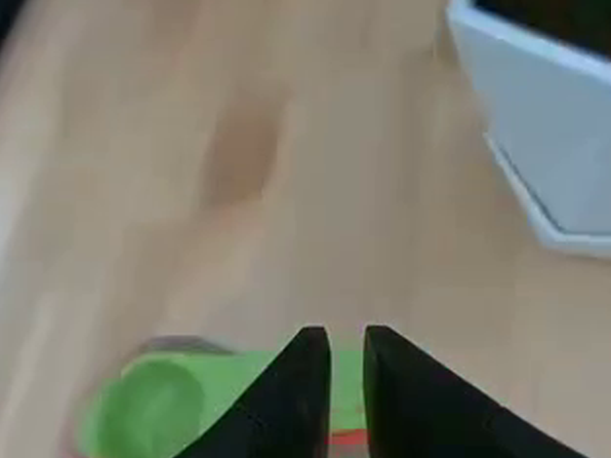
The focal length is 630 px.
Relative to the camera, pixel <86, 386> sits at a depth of 360 mm.
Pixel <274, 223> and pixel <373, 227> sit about 61 mm from each other.
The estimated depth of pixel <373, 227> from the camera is 355 mm.
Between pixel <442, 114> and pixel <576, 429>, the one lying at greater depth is pixel <442, 114>.
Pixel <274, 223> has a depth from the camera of 377 mm.
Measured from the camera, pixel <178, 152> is 431 mm away.
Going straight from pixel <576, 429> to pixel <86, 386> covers 258 mm.
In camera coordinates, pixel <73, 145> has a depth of 468 mm.
